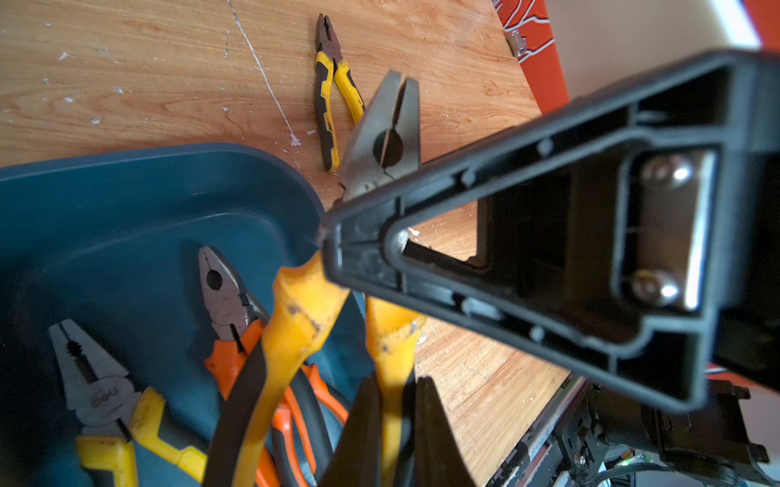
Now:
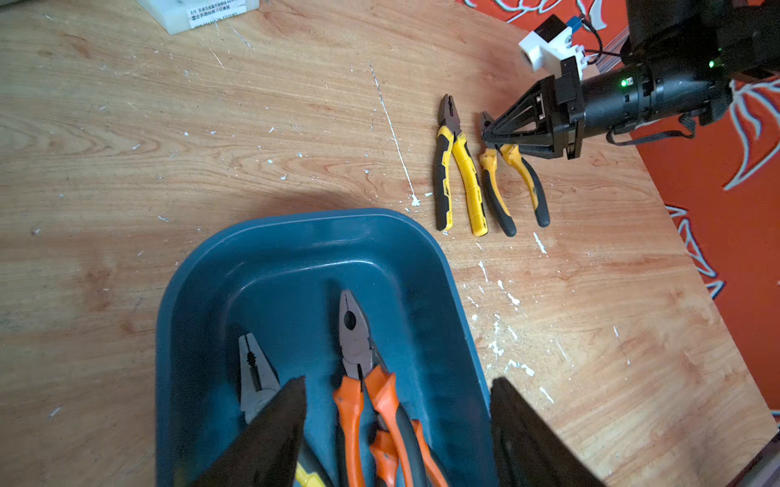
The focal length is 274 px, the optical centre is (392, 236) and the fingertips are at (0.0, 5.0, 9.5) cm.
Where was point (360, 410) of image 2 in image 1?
[239, 371]
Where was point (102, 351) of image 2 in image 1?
out of view
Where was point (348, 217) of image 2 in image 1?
[178, 156]
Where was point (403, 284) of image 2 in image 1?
[284, 232]
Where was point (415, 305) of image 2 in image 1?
[300, 251]
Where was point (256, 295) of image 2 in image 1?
[76, 273]
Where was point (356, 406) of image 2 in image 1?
[233, 368]
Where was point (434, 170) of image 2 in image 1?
[315, 104]
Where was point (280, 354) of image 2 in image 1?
[127, 334]
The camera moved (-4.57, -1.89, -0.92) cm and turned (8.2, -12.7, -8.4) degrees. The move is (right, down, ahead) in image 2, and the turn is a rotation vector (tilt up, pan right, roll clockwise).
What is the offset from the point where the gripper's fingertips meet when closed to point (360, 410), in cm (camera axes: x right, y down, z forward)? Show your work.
Same point in image 1: (239, 371)
Lens distortion: small
With the camera's turn undone = (239, 371) rotated by (-8.2, 12.7, 8.4) degrees = (283, 387)
Shift in x = 283 - 360 = -77 px
Pixels from centre = 283 - 392 = -109 px
Depth = (focal length × move right - pixels from centre × move ahead) / shift = (274 × (-4.57) - (-109) × (-0.92)) / (-77) = (-1252.18 - 100.28) / (-77) = -1352.46 / (-77) = 17.6 cm
Right of the camera ≈ -2.1 cm
Down from the camera ≈ 10.6 cm
Offset = (right, down, depth) - fingertips = (-2.1, 10.6, 17.6) - (0.0, 5.0, 9.5) = (-2.1, 5.6, 8.1) cm
Is that point where the fingertips would close? no
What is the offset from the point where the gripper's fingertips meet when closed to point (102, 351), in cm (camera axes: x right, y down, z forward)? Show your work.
Same point in image 1: out of view, so can't triangulate
Depth ≈ 15.9 cm
Right of the camera ≈ -16.9 cm
Down from the camera ≈ 6.3 cm
Offset = (right, down, depth) - fingertips = (-16.9, 6.3, 15.9) - (0.0, 5.0, 9.5) = (-16.9, 1.3, 6.4) cm
Is that point where the fingertips would close? no
